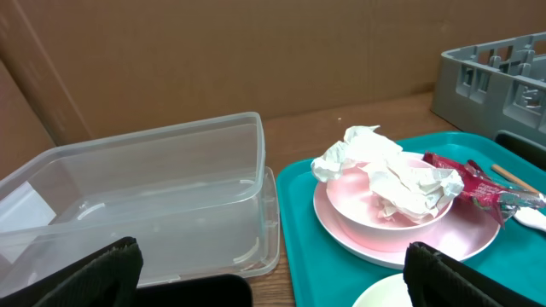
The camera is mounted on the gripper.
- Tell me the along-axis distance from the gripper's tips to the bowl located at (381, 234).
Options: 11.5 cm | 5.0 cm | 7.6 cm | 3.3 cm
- 11.5 cm
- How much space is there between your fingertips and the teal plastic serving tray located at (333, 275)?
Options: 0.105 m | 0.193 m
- 0.193 m
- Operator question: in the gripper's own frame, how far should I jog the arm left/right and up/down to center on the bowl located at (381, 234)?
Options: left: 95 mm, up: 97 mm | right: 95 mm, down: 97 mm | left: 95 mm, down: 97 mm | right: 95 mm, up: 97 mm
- right: 95 mm, down: 97 mm
